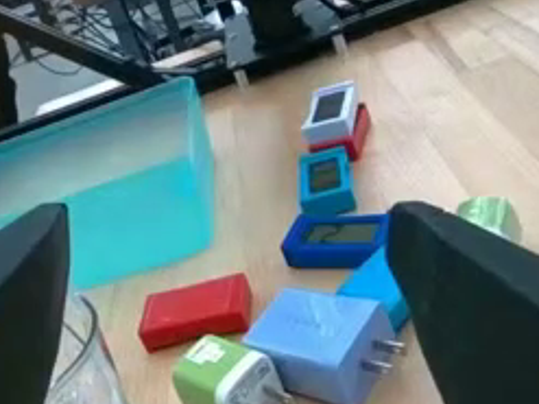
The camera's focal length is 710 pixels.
Before I pick it up, is the blue plug adapter at pixel column 321, row 333 wider than 76 millimetres? Yes or no? No.
Distance from camera: which is greater, the light blue block at pixel column 369, row 282 or the small blue clock at pixel column 326, row 182? The small blue clock.
In terms of depth, which comes first from the camera: the red block at pixel column 195, row 311 or the blue plug adapter at pixel column 321, row 333? The blue plug adapter.
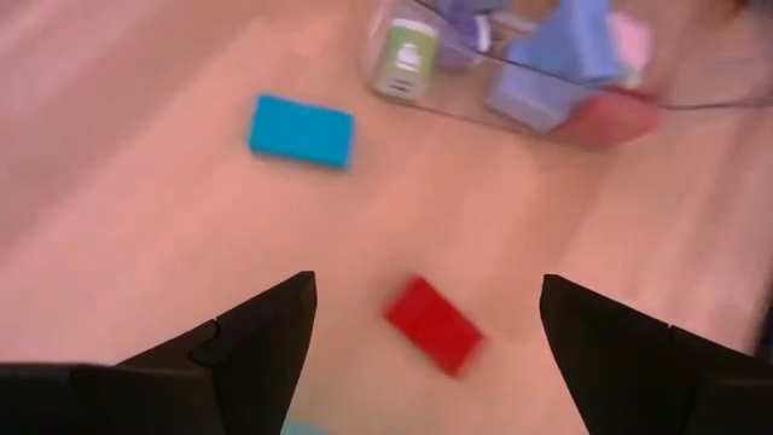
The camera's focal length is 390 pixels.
Before I pick it up, is the red block at pixel column 423, row 314 wider than 10 millimetres? Yes or no? Yes.
